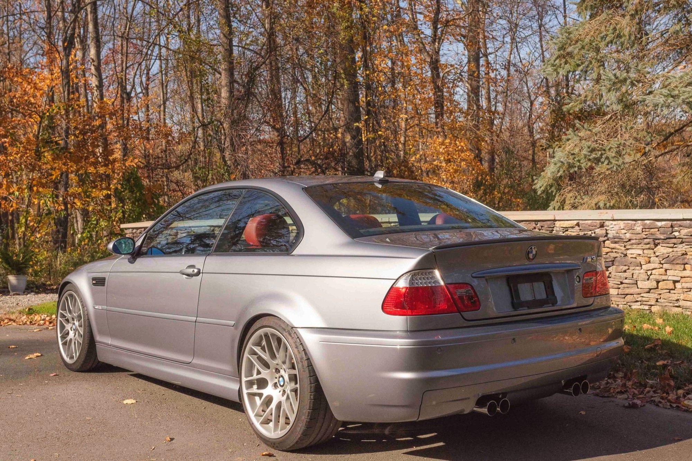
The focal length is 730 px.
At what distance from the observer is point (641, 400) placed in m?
5.31

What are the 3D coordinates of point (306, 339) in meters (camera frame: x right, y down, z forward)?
(-0.21, 0.59, 3.92)

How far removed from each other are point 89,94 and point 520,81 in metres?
17.5

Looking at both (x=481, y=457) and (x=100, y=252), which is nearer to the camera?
(x=481, y=457)

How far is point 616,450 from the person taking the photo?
163 inches

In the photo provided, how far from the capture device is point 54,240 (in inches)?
701

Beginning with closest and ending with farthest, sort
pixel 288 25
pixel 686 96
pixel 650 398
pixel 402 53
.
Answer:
1. pixel 650 398
2. pixel 686 96
3. pixel 288 25
4. pixel 402 53

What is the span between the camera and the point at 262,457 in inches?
161

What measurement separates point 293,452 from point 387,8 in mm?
13891

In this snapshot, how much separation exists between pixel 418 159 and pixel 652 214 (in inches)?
370

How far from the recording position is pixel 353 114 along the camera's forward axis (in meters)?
15.0

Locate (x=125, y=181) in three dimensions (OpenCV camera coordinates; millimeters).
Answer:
(-5093, -1142, 16797)

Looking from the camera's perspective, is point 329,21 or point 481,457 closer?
point 481,457

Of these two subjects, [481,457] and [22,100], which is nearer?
[481,457]

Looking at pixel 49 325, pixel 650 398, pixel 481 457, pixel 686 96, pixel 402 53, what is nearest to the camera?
pixel 481 457

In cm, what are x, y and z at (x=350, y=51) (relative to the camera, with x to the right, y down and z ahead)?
(9, -367, 1495)

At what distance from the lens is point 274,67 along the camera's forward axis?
14.9 metres

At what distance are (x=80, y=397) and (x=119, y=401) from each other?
36 centimetres

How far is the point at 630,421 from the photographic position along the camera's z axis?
475cm

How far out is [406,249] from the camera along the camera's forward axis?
3.76m

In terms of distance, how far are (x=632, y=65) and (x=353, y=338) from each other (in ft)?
40.7

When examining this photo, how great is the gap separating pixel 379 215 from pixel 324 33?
437 inches

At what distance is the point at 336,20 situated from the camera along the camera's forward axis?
1480 centimetres
